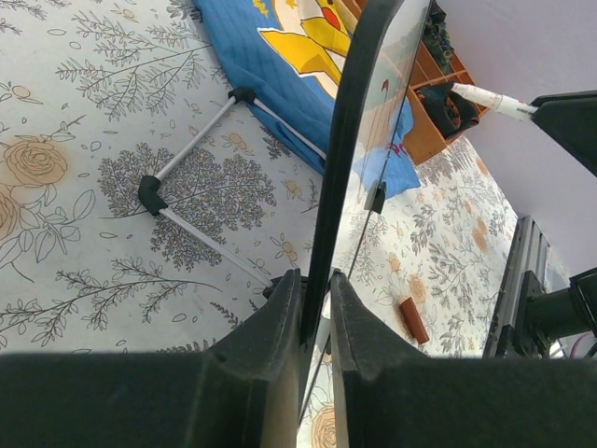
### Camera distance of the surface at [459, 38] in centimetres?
74.5 cm

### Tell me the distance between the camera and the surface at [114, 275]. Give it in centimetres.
21.7 cm

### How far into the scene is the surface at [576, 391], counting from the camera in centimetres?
3.1 cm

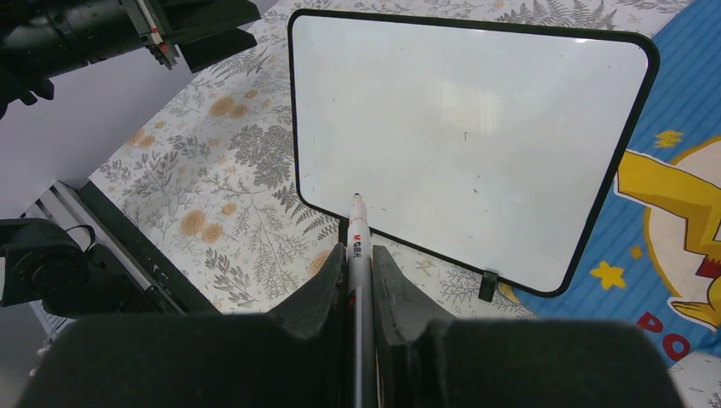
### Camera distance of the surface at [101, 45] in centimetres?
31.7 cm

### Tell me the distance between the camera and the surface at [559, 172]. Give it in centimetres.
27.1 cm

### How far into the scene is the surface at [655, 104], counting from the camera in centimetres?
40.2 cm

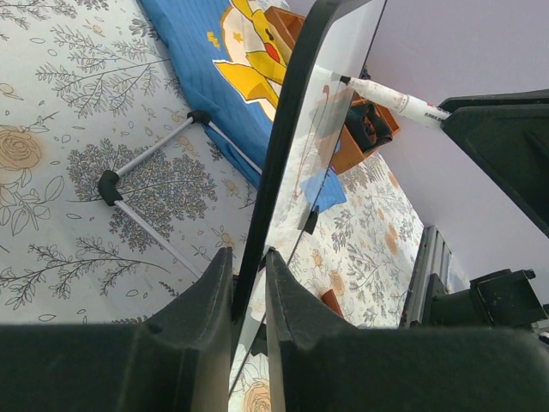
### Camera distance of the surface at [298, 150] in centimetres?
11.9 cm

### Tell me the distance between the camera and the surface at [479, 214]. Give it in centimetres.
83.1 cm

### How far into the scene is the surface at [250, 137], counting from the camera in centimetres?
39.2 cm

